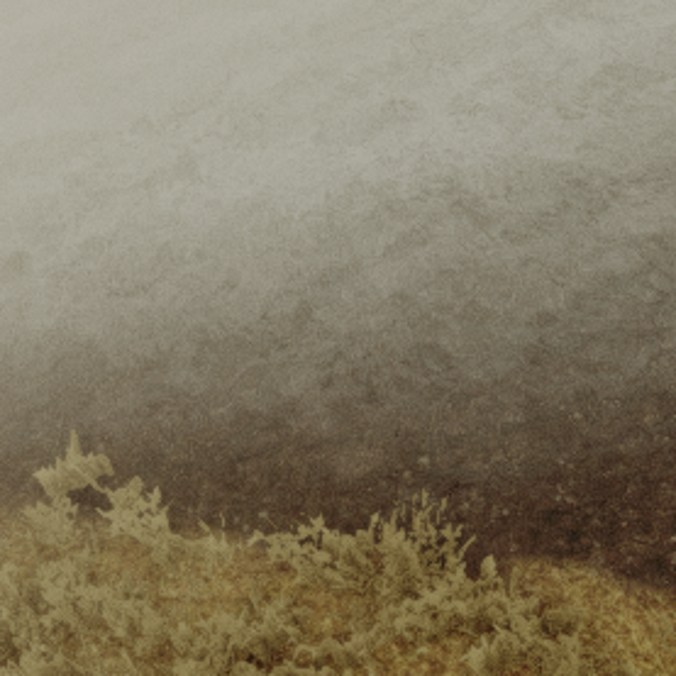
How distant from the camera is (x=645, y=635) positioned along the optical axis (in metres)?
4.97

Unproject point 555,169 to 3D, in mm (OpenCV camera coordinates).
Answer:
(2008, -1662, 8163)

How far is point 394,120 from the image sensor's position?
374 inches

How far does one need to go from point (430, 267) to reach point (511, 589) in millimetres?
3324

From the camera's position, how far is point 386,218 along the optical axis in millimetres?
8213

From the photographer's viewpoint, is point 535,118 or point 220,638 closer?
point 220,638

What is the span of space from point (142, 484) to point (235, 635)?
1.92m

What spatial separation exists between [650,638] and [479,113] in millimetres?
5940

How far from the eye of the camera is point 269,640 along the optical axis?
202 inches

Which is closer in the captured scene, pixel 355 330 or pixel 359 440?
pixel 359 440

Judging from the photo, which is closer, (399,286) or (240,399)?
(240,399)

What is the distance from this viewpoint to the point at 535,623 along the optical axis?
4.78 m

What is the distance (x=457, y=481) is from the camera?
5885mm

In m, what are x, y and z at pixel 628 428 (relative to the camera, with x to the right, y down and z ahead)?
(1.89, 0.59, 5.96)

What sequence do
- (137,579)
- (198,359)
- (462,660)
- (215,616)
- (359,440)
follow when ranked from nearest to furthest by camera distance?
(462,660)
(215,616)
(137,579)
(359,440)
(198,359)

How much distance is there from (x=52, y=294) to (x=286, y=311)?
299 centimetres

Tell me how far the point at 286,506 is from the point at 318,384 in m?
1.21

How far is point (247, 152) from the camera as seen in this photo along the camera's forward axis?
32.2 feet

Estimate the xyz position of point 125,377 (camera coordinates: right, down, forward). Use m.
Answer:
(-2.07, 0.37, 7.34)

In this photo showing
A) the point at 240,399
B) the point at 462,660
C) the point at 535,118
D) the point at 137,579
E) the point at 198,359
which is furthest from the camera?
the point at 535,118

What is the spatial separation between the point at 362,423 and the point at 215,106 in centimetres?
632

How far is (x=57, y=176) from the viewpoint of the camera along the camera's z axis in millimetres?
10615

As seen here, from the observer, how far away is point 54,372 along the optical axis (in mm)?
7605
